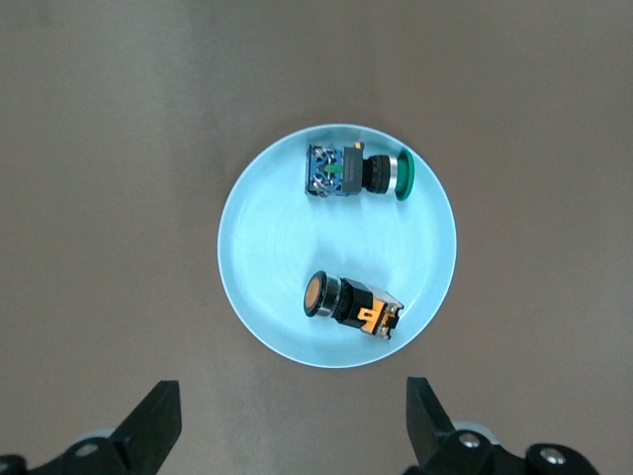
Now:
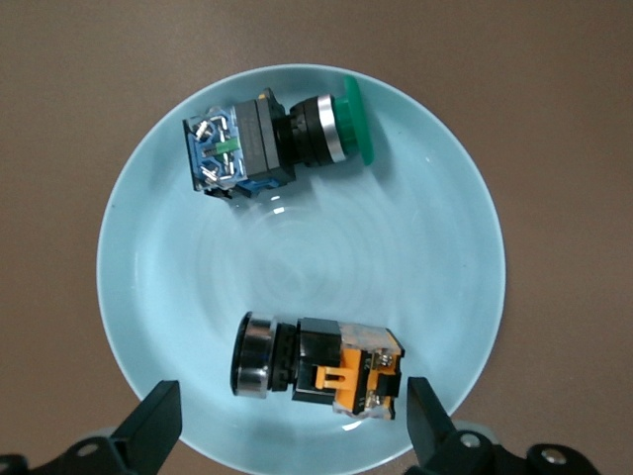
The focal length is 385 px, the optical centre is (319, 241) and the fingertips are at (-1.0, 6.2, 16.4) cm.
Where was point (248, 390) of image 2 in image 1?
[320, 315]
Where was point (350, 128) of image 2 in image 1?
[403, 180]
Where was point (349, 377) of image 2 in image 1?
[375, 315]
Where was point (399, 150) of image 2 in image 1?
[414, 194]
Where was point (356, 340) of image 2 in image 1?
[380, 297]
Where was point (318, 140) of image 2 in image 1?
[386, 181]
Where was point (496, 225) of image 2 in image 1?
[454, 250]
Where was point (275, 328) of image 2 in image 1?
[340, 284]
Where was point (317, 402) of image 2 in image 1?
[352, 326]
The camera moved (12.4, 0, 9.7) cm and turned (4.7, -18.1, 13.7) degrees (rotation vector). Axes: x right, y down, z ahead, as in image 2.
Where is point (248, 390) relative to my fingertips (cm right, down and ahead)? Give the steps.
Same point in image 1: (320, 315)
Lens distortion: small
Corrected for the turn = (320, 315) rotated by (-4.7, 18.1, -13.7) degrees = (470, 336)
Parallax in x = 470 − 248 = 222 px
Pixels from centre = 470 − 319 = 151 px
Depth = (focal length × move right − pixels from centre × move ahead) / parallax = (385 × 12.4 − 151 × 9.7) / 222 = (4774 − 1464.7) / 222 = 3309.3 / 222 = 14.9 cm
Right of the camera = (x − centre x) × depth / focal length = (248 − 319) × 14.9 / 385 = -2.7 cm
Down from the camera = (y − centre y) × depth / focal length = (390 − 241) × 14.9 / 385 = 5.8 cm
From the fingertips = (right, down, depth) − fingertips = (-2.7, 5.8, 14.9) − (-1.0, 6.2, 16.4) = (-1.7, -0.4, -1.5) cm
If I closed now, would that point be between the fingertips? yes
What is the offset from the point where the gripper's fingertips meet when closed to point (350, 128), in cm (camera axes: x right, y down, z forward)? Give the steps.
Same point in image 1: (403, 180)
Lens distortion: small
Corrected for the turn = (403, 180) rotated by (-4.7, 18.1, -13.7) degrees = (526, 171)
Parallax in x = 526 − 350 = 176 px
Pixels from centre = 526 − 319 = 207 px
Depth = (focal length × move right − pixels from centre × move ahead) / parallax = (385 × 12.4 − 207 × 9.7) / 176 = (4774 − 2007.9) / 176 = 2766.1 / 176 = 15.7 cm
Right of the camera = (x − centre x) × depth / focal length = (350 − 319) × 15.7 / 385 = 1.3 cm
Down from the camera = (y − centre y) × depth / focal length = (128 − 241) × 15.7 / 385 = -4.6 cm
From the fingertips = (right, down, depth) − fingertips = (1.3, -4.6, 15.7) − (-1.0, 6.2, 16.4) = (2.3, -10.8, -0.7) cm
If I closed now, would that point be between the fingertips? no
